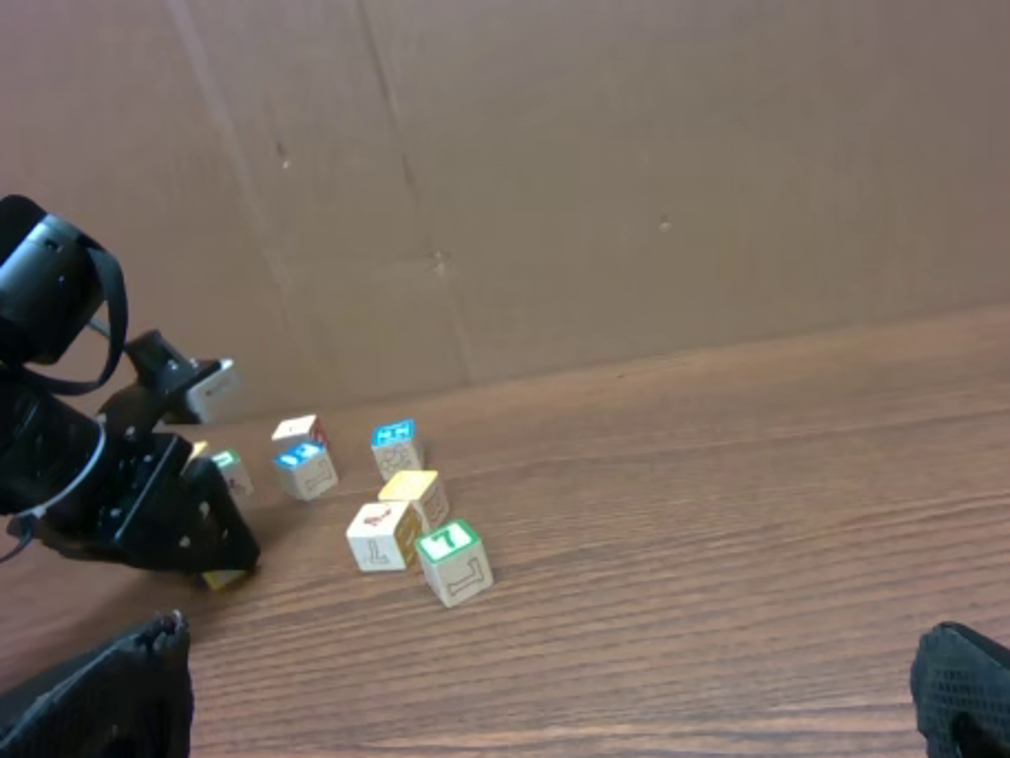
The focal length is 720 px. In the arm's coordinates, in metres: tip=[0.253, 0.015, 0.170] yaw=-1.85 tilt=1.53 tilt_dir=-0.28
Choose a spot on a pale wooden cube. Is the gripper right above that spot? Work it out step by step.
Pale wooden cube: pixel (458, 575)
Spot straight below the gripper: below the image
Error right in the image ≈ -0.097 m
Error up in the image ≈ 0.231 m
Image right, in the arm's axes = (cos(yaw), sin(yaw)) = (cos(-1.85), sin(-1.85)) = (-0.276, -0.961)
Image up, in the arm's axes = (-sin(yaw), cos(yaw)) = (0.961, -0.276)
Move = error right × image right + error up × image up = -0.097 × (-0.276, -0.961) + 0.231 × (0.961, -0.276) = (0.249, 0.029) m
Target = tip + move = (0.253, 0.015) + (0.249, 0.029) = (0.502, 0.044) m
Distance to move = √(0.249² + 0.029²) = 0.251 m
Lined up (within 0.02 m)? 0.251 ≥ 0.02, so no
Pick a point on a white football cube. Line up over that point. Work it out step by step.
White football cube: pixel (394, 438)
Spot straight below the gripper: below the image
Error right in the image ≈ -0.163 m
Error up in the image ≈ 0.377 m
Image right, in the arm's axes = (cos(yaw), sin(yaw)) = (cos(-1.85), sin(-1.85)) = (-0.276, -0.961)
Image up, in the arm's axes = (-sin(yaw), cos(yaw)) = (0.961, -0.276)
Move = error right × image right + error up × image up = -0.163 × (-0.276, -0.961) + 0.377 × (0.961, -0.276) = (0.407, 0.053) m
Target = tip + move = (0.253, 0.015) + (0.407, 0.053) = (0.660, 0.068) m
Distance to move = √(0.407² + 0.053²) = 0.410 m
Lined up to begin with (within 0.02 m)? 0.410 ≥ 0.02, so no
